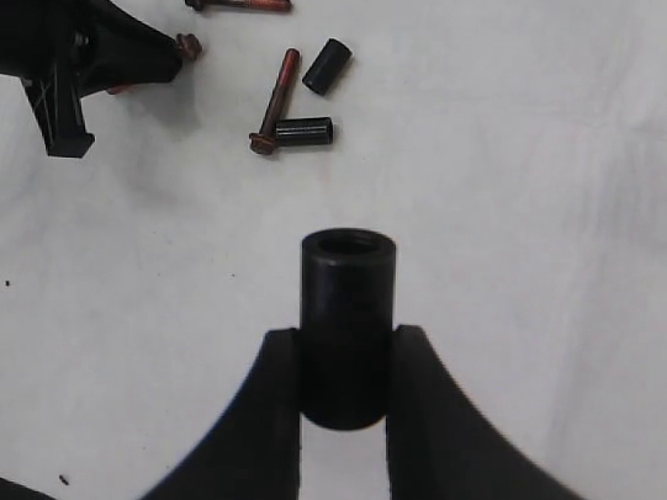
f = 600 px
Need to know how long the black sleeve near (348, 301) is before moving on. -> 1.5 inches
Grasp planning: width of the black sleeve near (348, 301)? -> 0.7 inches
